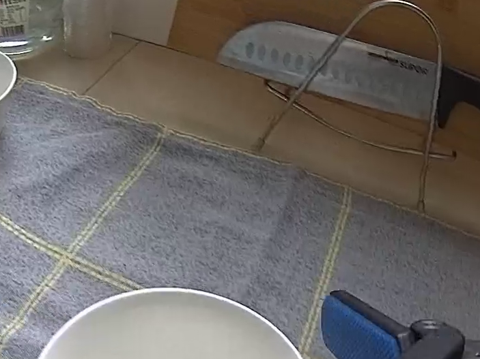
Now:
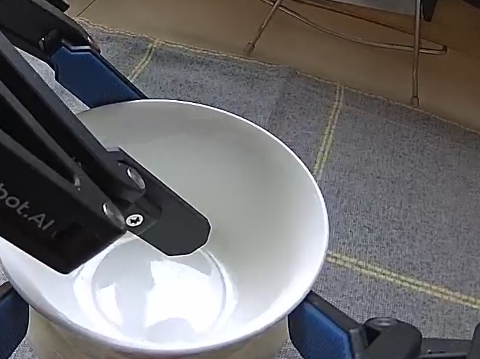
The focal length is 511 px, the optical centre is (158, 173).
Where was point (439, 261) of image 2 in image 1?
out of view
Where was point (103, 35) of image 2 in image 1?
[111, 118]
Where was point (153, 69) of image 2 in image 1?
[161, 161]
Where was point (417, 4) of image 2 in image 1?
[433, 110]
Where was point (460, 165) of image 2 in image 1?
[462, 274]
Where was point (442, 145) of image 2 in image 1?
[445, 252]
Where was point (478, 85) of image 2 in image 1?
out of view
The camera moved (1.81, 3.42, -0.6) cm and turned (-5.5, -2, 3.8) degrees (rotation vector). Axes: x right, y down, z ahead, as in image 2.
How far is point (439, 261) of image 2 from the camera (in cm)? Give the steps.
In image 1: out of view, so can't triangulate
Estimated depth ≈ 27.1 cm
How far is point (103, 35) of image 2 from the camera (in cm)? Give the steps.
In image 1: (111, 118)
Lens distortion: too large to triangulate
Estimated depth ≈ 40.9 cm
